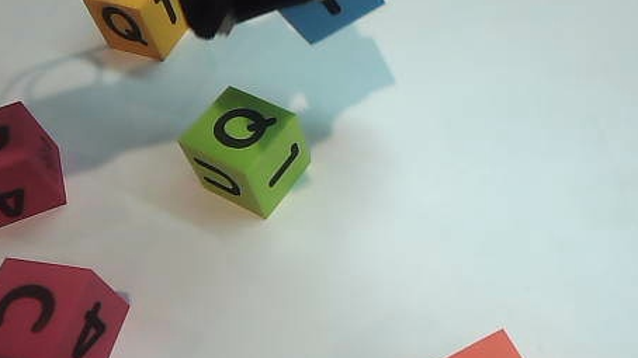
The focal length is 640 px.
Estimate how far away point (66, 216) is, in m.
0.413
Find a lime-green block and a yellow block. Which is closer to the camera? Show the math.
Lime-green block: at (246, 149), depth ≈ 36.8 cm
Yellow block: at (134, 6), depth ≈ 44.8 cm
Compare the depths: 36.8 < 44.8
Closer: lime-green block
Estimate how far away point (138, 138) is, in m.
0.445
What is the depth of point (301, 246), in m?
0.387
